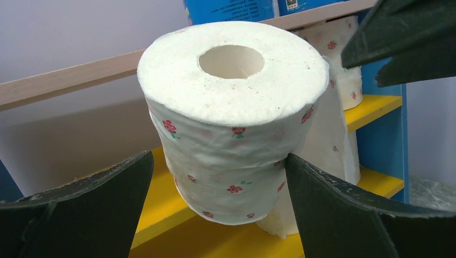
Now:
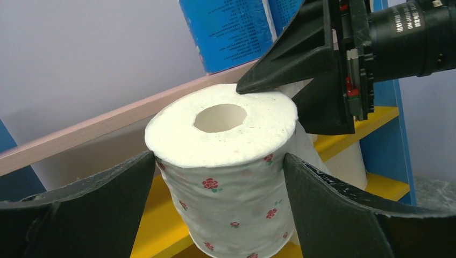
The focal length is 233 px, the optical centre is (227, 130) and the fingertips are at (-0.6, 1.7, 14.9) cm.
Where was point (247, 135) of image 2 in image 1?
[236, 94]
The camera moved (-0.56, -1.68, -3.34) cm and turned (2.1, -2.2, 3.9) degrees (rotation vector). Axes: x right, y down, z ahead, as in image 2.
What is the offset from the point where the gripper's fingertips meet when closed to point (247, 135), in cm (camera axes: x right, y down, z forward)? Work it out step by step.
Match in image 1: (236, 94)
Lens distortion: small
Without the rotation = (236, 94) rotated by (-2.1, 2.2, -3.9) degrees = (243, 102)
Shift in y = 102 − 135 = -33 px
Pixels from centre = 102 − 130 = -28 px
Depth = (focal length × move down − pixels from centre × move ahead) / shift = (233 × (-1.68) − (-28) × (-3.34)) / (-33) = (-391.44 − 93.52) / (-33) = -484.96 / (-33) = 14.7 cm
Right of the camera = (x − centre x) × depth / focal length = (247 − 227) × 14.7 / 233 = 1.3 cm
Down from the camera = (y − centre y) × depth / focal length = (135 − 130) × 14.7 / 233 = 0.3 cm
Offset = (right, down, depth) − fingertips = (1.3, 0.3, 14.7) − (-0.6, 1.7, 14.9) = (1.9, -1.4, -0.2) cm
Is that point where the fingertips would close? maybe
